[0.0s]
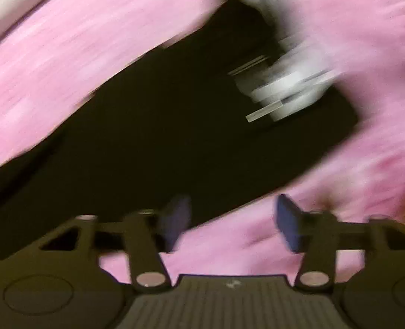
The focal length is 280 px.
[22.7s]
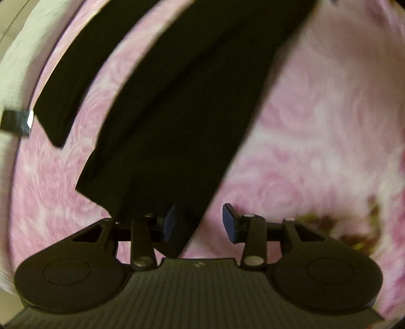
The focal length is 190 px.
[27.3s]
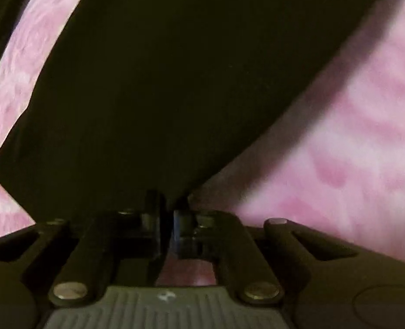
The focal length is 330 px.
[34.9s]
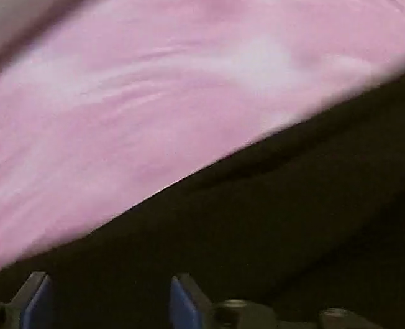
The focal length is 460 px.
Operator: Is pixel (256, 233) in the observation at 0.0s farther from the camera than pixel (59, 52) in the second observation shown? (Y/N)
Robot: N
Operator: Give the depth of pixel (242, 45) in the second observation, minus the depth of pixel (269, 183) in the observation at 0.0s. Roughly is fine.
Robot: -14 centimetres
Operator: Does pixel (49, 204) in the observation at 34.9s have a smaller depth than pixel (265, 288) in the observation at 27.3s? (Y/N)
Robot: N
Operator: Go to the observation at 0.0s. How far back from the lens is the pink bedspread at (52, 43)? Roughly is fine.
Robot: 50 centimetres
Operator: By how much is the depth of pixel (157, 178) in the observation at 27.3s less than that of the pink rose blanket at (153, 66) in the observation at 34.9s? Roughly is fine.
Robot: 13 centimetres
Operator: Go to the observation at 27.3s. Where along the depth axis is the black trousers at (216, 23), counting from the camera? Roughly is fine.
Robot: 17 centimetres
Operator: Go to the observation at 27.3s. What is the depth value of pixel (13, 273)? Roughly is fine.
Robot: 6 centimetres
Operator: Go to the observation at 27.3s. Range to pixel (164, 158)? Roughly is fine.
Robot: 18 centimetres
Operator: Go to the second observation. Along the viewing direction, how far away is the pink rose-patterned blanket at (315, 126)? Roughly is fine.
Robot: 17 centimetres
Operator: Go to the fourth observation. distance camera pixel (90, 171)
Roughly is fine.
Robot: 27 centimetres
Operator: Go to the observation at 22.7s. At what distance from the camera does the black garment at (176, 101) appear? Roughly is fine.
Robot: 22 centimetres
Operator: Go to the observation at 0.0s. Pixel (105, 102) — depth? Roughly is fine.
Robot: 42 centimetres
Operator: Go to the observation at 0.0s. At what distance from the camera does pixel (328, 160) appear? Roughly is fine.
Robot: 35 centimetres
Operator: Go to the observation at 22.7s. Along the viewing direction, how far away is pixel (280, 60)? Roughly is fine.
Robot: 19 centimetres
